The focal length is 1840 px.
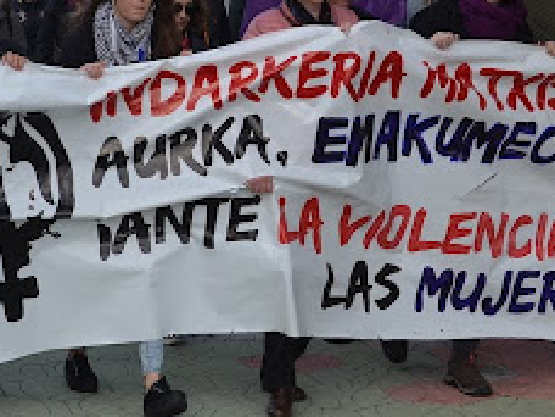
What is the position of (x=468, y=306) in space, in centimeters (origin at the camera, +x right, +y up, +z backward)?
(79, -40, -772)

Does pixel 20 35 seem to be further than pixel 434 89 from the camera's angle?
Yes

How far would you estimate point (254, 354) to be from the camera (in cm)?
842

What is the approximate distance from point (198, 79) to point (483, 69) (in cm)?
124

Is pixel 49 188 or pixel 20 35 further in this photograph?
pixel 20 35

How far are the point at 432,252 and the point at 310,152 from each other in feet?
2.30

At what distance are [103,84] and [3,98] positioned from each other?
1.33ft

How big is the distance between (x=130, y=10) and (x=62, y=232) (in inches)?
37.7

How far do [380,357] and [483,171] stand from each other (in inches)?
43.9

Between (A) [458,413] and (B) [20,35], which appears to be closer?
(A) [458,413]

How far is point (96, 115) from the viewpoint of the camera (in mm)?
7245

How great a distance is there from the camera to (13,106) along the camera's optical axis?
280 inches

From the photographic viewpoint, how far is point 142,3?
291 inches

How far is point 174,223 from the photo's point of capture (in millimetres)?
7278

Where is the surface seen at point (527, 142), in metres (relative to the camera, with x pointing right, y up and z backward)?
(1.06, 0.28, -7.86)

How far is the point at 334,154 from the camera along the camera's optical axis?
7467mm

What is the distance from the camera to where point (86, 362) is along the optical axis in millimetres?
7691

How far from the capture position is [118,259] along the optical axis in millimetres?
7207

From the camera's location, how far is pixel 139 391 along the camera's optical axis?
25.2 ft

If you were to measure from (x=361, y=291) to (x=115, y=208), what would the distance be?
1095 millimetres

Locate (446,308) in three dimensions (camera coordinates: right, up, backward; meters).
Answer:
(0.70, -0.41, -7.69)
